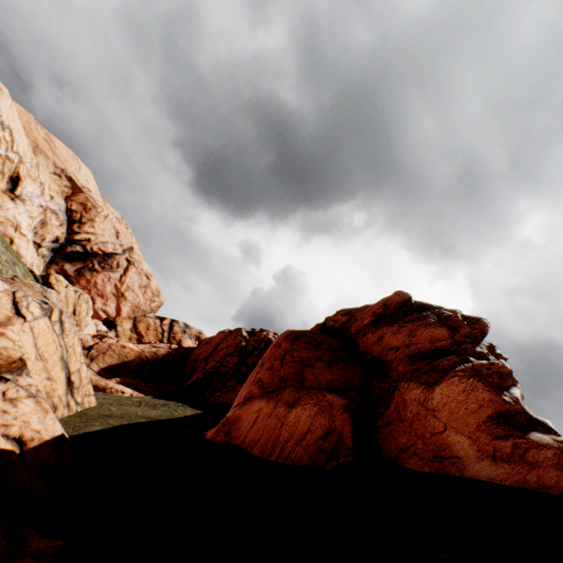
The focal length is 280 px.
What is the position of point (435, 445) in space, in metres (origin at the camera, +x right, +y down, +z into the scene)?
(4.09, 4.34, 7.45)

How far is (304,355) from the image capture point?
42.1 feet

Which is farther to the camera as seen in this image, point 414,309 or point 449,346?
point 414,309

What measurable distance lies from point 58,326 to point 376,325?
685 inches

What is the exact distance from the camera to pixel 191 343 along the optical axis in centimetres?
6059

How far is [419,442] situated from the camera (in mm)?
7871

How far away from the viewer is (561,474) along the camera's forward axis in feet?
17.8

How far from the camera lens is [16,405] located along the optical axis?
37.0 feet

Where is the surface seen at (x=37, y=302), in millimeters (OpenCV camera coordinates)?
(-13313, 1127, 15352)

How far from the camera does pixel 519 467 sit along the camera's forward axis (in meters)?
5.93

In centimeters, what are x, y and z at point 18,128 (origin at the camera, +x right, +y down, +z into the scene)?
(-3340, -1935, 3569)

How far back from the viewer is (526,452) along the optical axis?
19.5 feet

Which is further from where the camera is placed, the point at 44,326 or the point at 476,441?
the point at 44,326

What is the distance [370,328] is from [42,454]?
540 inches

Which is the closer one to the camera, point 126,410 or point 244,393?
point 244,393

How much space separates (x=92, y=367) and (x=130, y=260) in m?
36.0

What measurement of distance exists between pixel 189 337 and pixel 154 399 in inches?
1623

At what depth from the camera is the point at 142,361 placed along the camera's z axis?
30.3m

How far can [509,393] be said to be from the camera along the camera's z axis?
7270 millimetres

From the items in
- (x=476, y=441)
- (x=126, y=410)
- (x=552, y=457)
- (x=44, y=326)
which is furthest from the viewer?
(x=126, y=410)

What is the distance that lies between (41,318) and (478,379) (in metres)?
19.3

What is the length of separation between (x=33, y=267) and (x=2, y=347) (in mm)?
37970

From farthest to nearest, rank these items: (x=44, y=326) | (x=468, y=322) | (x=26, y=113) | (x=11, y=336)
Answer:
(x=26, y=113) > (x=44, y=326) > (x=11, y=336) > (x=468, y=322)
